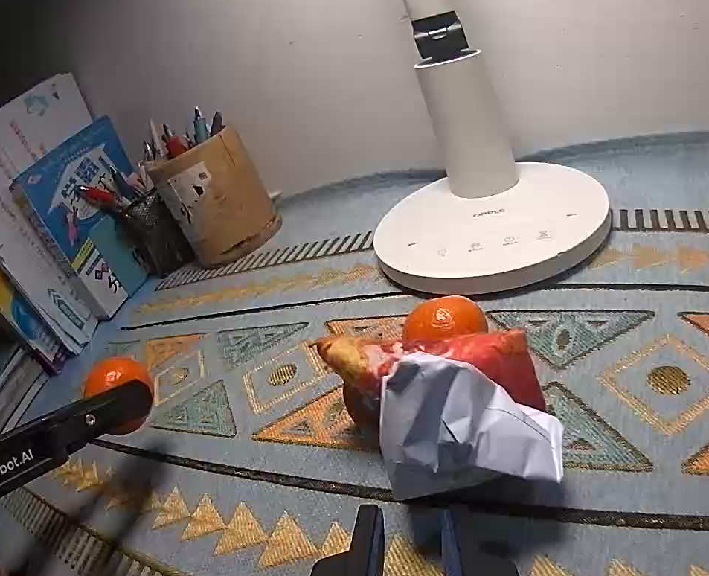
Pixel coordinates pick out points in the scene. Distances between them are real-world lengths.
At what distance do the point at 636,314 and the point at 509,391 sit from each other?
100mm

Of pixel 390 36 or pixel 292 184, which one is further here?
pixel 292 184

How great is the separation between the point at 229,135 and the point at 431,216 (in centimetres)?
21.8

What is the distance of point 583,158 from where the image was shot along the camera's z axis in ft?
1.088

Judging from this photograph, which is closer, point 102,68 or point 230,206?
point 230,206

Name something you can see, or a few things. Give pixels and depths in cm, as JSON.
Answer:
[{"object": "red snack wrapper", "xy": [477, 350], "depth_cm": 14.2}, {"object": "white desk lamp", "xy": [492, 231], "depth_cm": 26.7}]

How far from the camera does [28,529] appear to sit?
0.815ft

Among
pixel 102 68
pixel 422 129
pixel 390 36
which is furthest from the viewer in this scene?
pixel 102 68

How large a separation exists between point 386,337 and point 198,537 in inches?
5.65

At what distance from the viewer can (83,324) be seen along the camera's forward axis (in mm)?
484

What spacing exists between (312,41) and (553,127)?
0.216 meters

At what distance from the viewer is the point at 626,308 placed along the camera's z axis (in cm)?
19.8

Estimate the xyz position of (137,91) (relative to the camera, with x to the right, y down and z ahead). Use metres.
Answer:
(-0.255, -0.245, 0.464)

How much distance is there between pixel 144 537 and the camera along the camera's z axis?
0.198 metres

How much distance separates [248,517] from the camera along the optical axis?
18.4 cm

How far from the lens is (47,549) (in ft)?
0.729

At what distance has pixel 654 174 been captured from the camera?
0.291 metres

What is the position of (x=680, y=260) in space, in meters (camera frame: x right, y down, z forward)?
(0.178, -0.026, 0.210)
